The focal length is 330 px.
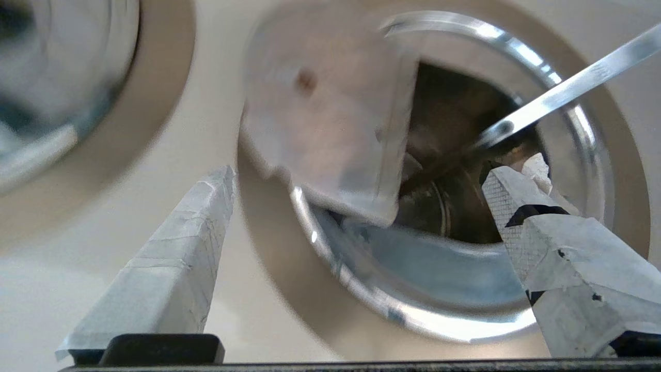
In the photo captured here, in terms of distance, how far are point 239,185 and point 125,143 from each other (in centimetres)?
7.7

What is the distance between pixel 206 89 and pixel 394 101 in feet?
0.45

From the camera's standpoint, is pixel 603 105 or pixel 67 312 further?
pixel 603 105

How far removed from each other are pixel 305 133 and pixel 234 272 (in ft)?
0.34

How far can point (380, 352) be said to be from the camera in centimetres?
20.2

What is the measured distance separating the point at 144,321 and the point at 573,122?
32.0cm

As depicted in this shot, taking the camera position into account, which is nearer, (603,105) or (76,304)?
(76,304)

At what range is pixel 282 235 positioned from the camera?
0.694 ft

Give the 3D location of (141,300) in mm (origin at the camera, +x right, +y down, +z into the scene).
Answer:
(-39, 23, 67)

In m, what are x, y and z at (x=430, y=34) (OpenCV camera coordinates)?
(0.078, -0.122, 0.265)

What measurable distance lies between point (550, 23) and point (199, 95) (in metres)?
0.31

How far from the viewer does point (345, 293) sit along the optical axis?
0.676ft

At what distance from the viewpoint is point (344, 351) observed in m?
0.20

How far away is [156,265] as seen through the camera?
7.6cm

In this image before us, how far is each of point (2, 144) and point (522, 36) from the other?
377mm

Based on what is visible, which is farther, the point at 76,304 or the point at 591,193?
the point at 591,193

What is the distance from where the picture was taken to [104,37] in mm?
223

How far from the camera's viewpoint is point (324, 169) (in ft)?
0.74

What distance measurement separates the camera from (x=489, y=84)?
26.2 centimetres

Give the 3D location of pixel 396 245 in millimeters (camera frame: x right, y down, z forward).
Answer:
(42, 38, 218)

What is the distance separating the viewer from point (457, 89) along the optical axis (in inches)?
10.25
